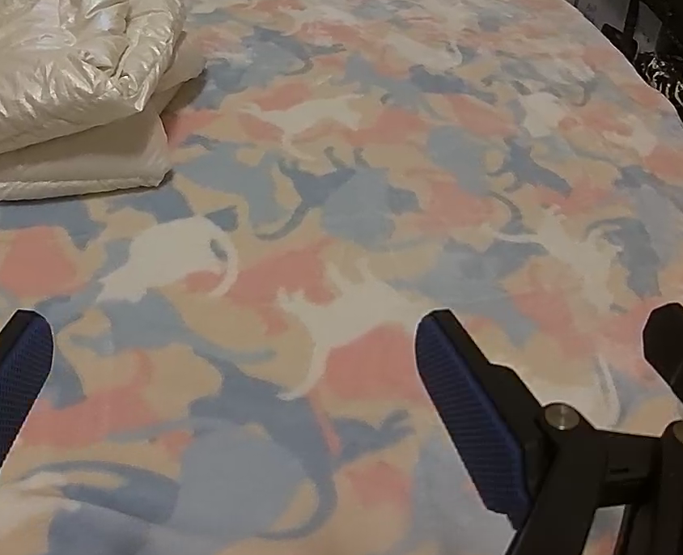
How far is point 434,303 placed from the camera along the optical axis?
54.0 cm

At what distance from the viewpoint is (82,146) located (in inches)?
20.52

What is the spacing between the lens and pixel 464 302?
544 millimetres

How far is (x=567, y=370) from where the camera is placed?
19.42 inches

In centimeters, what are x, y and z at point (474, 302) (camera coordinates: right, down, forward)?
(14.9, 3.1, 54.7)

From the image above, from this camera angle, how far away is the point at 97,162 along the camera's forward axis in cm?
53.3

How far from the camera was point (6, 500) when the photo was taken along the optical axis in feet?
1.097

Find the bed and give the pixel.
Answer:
(329, 163)

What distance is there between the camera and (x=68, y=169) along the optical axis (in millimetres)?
525

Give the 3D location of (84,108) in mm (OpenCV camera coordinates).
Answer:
(-281, -182, 472)

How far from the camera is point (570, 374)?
490 mm
